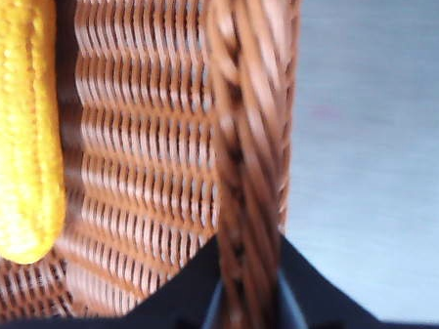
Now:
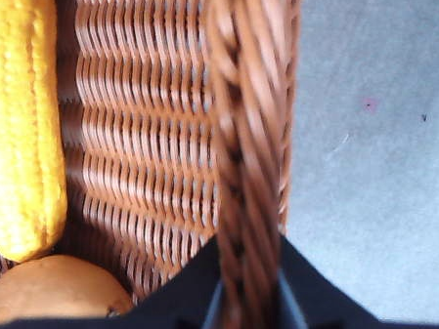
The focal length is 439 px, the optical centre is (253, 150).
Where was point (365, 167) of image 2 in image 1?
[331, 175]
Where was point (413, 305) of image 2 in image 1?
[393, 309]
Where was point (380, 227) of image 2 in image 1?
[353, 233]
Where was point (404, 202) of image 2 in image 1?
[373, 207]
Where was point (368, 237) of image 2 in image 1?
[341, 244]
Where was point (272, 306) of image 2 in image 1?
on the gripper
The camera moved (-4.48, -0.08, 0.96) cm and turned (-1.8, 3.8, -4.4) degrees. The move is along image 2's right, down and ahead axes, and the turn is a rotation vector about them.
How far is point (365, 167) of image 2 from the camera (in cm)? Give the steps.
Same point in image 1: (331, 175)
Lens distortion: small
Without the rotation = (331, 175) rotated by (1.8, -3.8, 4.4) degrees = (300, 166)
Parallax in x = 300 - 365 = -65 px
Pixels from centre = 300 - 253 = 47 px
Depth = (focal length * move right - pixels from centre * move ahead) / parallax = (439 * (-4.48) - 47 * 0.96) / (-65) = (-1966.72 - 45.12) / (-65) = -2011.84 / (-65) = 31.0 cm
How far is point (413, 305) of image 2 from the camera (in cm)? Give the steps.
Same point in image 1: (393, 309)
Lens distortion: small
Without the rotation = (393, 309) rotated by (1.8, -3.8, 4.4) degrees = (349, 300)
Parallax in x = 349 - 413 = -64 px
Pixels from centre = 349 - 253 = 96 px
Depth = (focal length * move right - pixels from centre * move ahead) / parallax = (439 * (-4.48) - 96 * 0.96) / (-64) = (-1966.72 - 92.16) / (-64) = -2058.88 / (-64) = 32.2 cm
